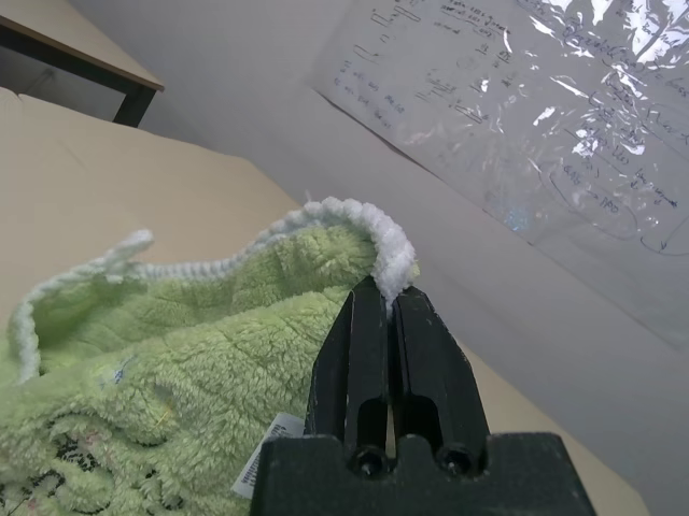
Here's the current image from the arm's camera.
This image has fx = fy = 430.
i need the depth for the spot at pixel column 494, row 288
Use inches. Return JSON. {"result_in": 43.0}
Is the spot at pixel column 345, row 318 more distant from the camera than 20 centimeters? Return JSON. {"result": false}
